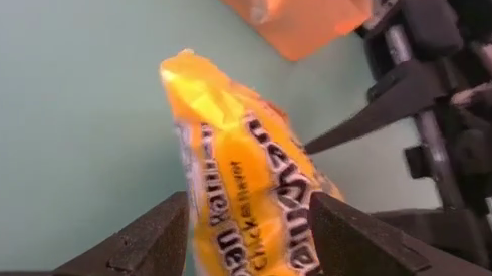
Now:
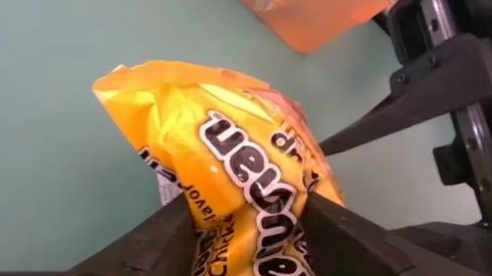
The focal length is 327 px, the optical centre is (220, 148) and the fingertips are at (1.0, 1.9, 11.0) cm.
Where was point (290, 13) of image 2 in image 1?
[281, 25]
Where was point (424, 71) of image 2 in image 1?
[386, 87]
